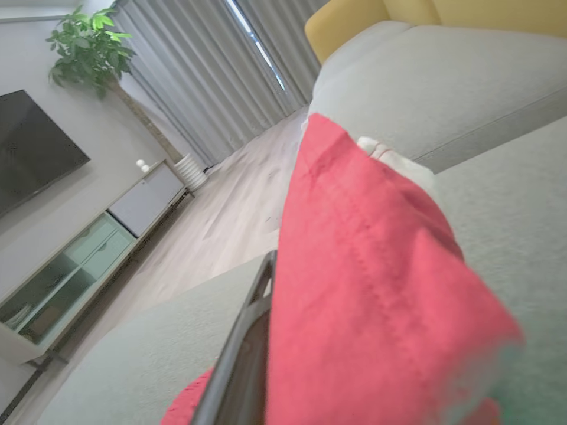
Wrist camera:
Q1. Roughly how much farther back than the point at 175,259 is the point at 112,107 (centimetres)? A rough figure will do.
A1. 123 cm

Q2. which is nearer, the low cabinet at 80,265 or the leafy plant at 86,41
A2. the low cabinet

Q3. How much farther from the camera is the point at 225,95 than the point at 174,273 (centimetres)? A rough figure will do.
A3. 186 cm

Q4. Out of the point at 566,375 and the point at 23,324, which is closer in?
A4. the point at 566,375

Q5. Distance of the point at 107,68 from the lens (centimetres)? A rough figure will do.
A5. 289 cm

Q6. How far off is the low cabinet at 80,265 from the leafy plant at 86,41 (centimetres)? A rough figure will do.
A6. 207 cm

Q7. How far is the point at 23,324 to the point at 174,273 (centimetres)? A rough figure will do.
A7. 87 cm

